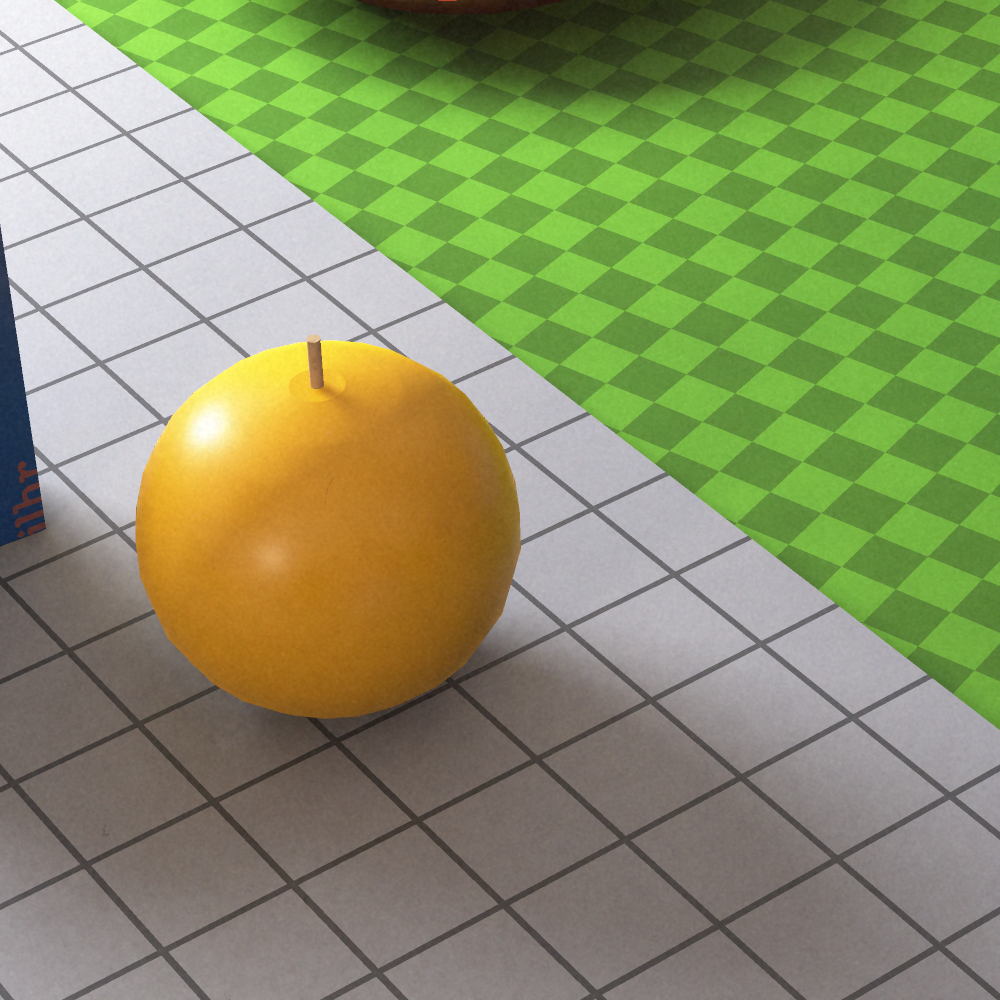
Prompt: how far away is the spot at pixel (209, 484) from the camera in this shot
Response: Roughly 55.7 centimetres

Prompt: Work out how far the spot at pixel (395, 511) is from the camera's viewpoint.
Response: Roughly 55.2 centimetres

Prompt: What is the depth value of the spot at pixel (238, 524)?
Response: Roughly 55.2 centimetres

